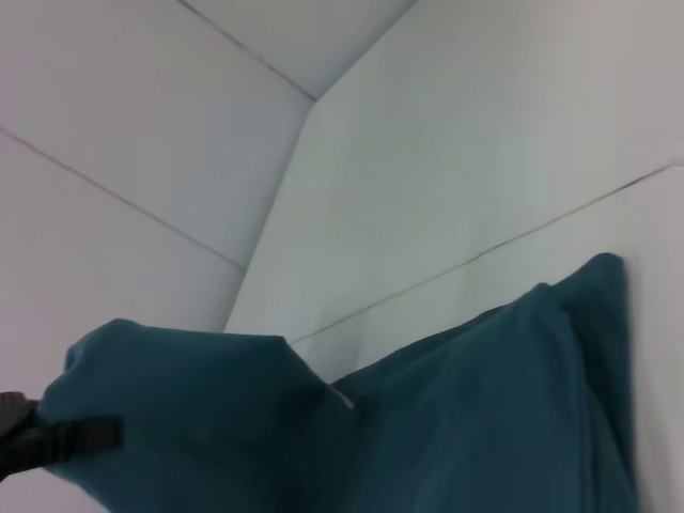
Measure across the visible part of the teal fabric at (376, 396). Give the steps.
Physical span: about 34.8 cm
Edges: (38, 414), (629, 383)
Span in pixels = sqrt((629 - 38)^2 + (414 - 383)^2) = 592 px
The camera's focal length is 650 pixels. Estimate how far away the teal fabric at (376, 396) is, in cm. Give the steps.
Depth = focal length * physical span / span in pixels = 650 * 34.8 / 592 = 38.2 cm
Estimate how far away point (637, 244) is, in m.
0.381
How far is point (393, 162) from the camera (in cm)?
75.7
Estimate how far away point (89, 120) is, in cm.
97.2
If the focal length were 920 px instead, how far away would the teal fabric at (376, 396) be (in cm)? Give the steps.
Depth = focal length * physical span / span in pixels = 920 * 34.8 / 592 = 54.1 cm
